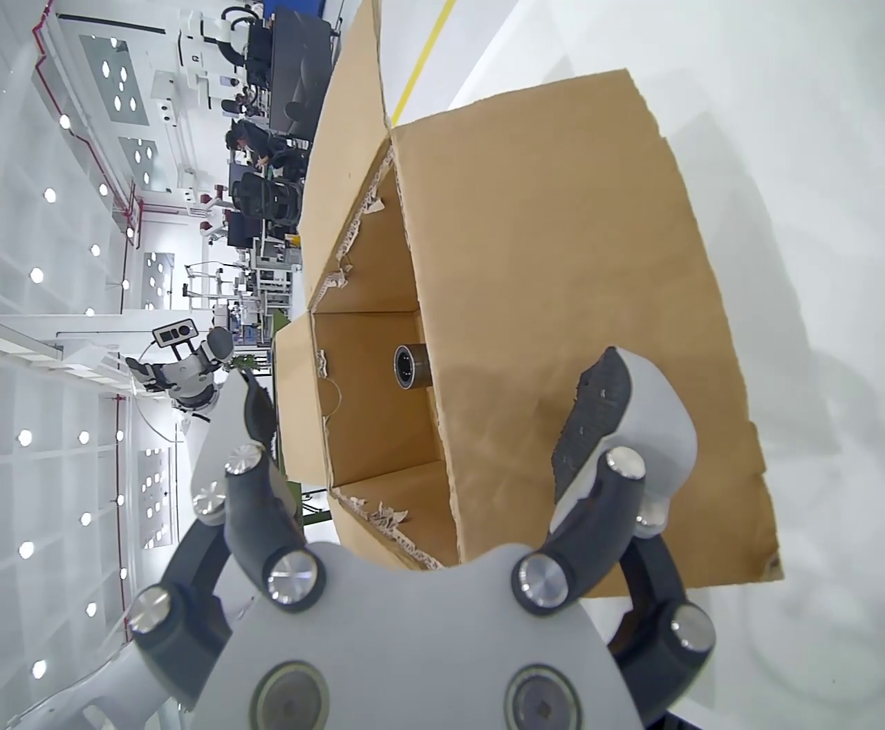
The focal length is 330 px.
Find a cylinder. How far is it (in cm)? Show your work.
Pixel: (410, 358)
Endpoints: (409, 345), (414, 389)
Span in pixels = sqrt((414 - 409)^2 + (389 - 345)^2) = 44 px
True span ≈ 5.0 cm
Distance from the camera = focal length * true span / span in pixels = 330 * 5.0 / 44 = 37.5 cm
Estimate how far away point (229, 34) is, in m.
2.721
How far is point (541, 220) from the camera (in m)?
0.137
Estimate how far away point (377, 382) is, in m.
0.459
